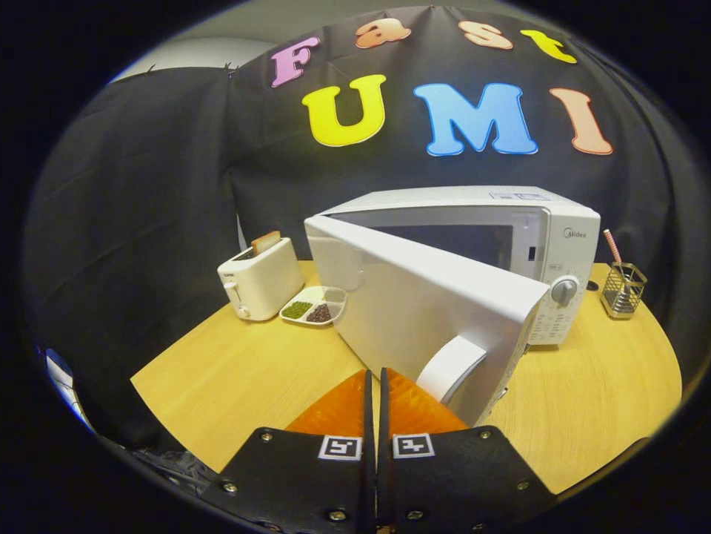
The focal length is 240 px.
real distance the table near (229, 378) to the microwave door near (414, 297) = 40.2cm.
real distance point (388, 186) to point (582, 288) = 63.2cm.
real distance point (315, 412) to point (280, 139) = 95.1cm.
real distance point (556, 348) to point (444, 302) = 31.9cm.
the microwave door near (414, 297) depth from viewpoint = 15.5cm.
